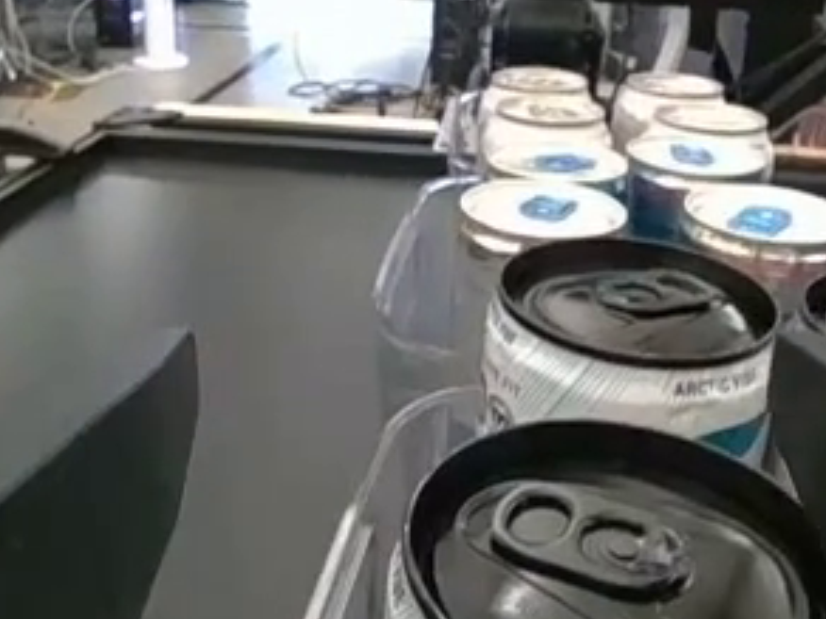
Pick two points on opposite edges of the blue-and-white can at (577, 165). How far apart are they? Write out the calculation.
Real size ~ 4.8 cm
Edge pixels: (495, 152), (626, 174)
Size in pixels = sqrt((626 - 495)**2 + (174 - 152)**2) = 133 px
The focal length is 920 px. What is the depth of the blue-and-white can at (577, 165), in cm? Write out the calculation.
Distance from the camera = focal length * real size / size in pixels = 920 * 4.8 / 133 = 33.2 cm
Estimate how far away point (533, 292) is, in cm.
18.4
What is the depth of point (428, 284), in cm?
29.9
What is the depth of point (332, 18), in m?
5.455
